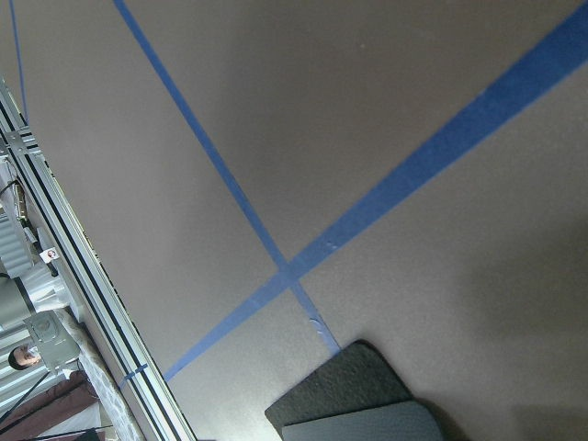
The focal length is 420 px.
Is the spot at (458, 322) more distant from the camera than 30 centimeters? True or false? False
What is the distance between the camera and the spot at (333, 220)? 17.7 centimeters
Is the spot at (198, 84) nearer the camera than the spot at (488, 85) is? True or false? False
